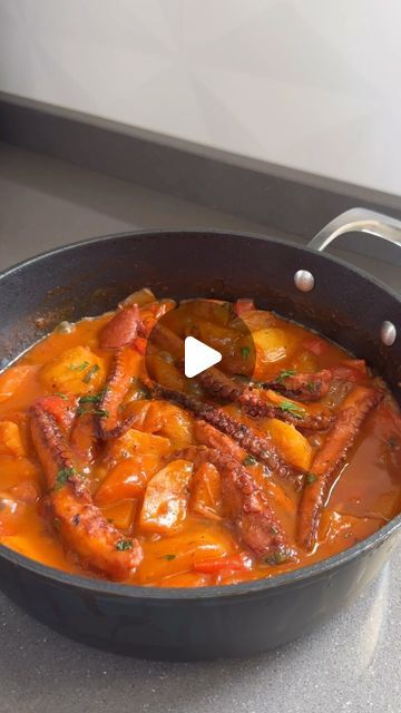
(1) i need the depth for the potato slice at 184,549
Measure in mm.
Solution: 654 millimetres
(2) Range to the octopus tentacle at 238,391? Measure in mm.
Solution: 759 millimetres
(3) How far is the point at 189,403 from where the picture was taken? Measure in mm.
Solution: 746 millimetres
(4) Could you tell me how far apart the potato slice at 184,549 and the octopus tentacle at 238,391 really are? Measure in mm.
Solution: 140 millimetres
(5) Is the point at 350,407 more than 300 millimetres from where the picture was taken? Write 1 for yes and 0 for no.
Solution: 1
(6) Range to the point at 13,334? Measure in mm.
Solution: 830 millimetres
